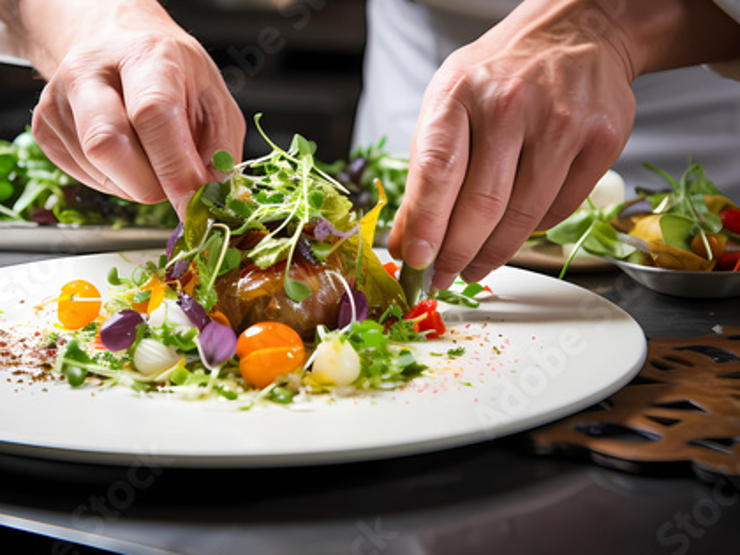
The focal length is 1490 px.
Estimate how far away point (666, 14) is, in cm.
71.1
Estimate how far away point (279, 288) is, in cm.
65.8
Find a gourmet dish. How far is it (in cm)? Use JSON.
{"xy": [245, 302], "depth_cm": 66.0}
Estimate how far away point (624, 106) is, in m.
0.680
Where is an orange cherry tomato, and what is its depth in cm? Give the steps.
Location: (268, 353)
Edge pixels: (238, 369), (298, 337)
Apparent size = sqrt((298 - 238)**2 + (369 - 337)**2) = 68 px
Real size ~ 2.7 cm
Depth = focal length * real size / apparent size = 1490 * 2.7 / 68 = 59.2 cm
